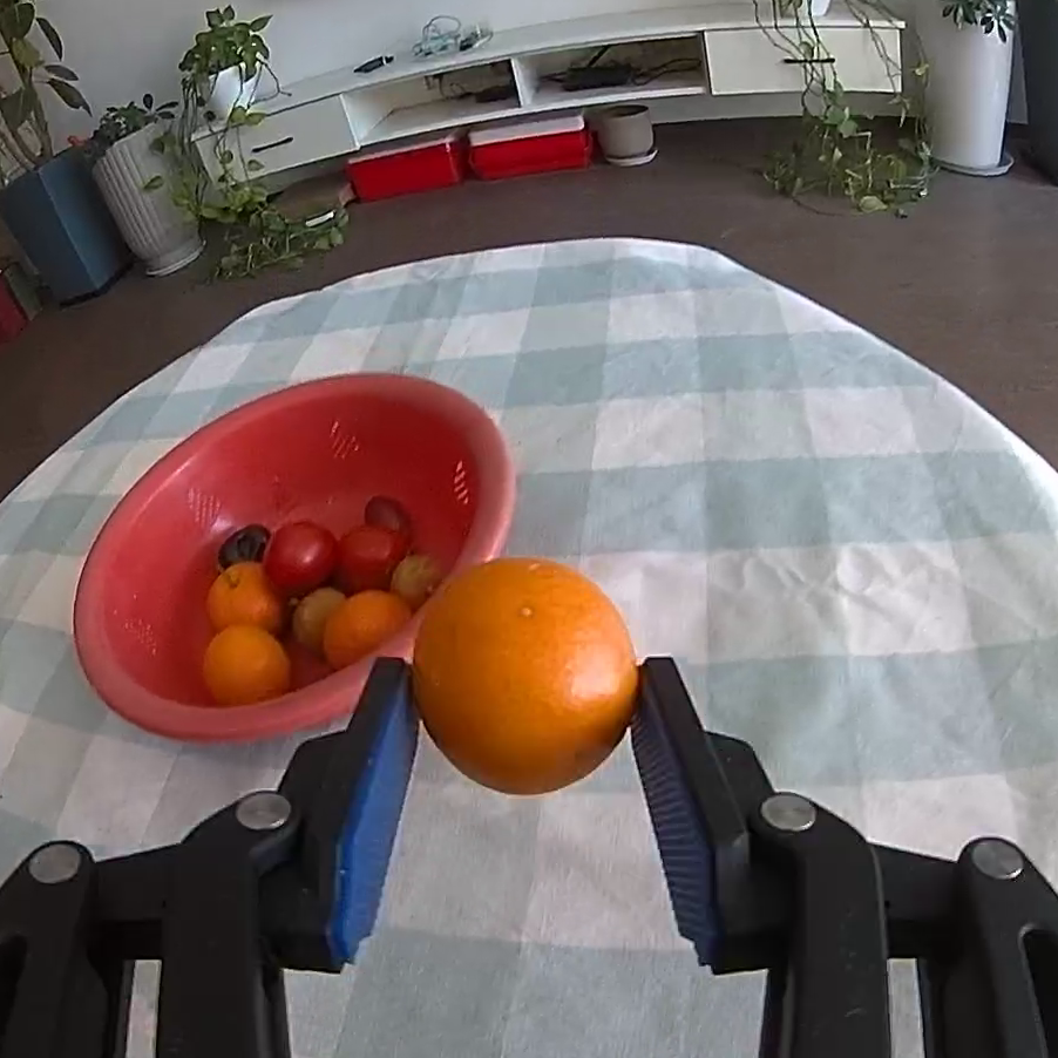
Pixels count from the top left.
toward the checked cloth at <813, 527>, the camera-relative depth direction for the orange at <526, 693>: farther
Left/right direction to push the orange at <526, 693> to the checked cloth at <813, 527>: right.
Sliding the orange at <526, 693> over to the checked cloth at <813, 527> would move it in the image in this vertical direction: up.
